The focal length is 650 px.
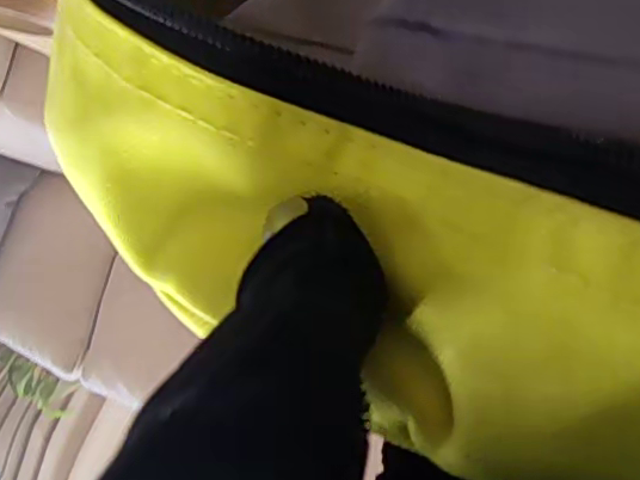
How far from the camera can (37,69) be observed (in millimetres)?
851

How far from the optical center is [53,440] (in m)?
0.701

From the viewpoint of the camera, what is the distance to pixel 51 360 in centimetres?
73.8

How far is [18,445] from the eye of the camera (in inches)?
28.20
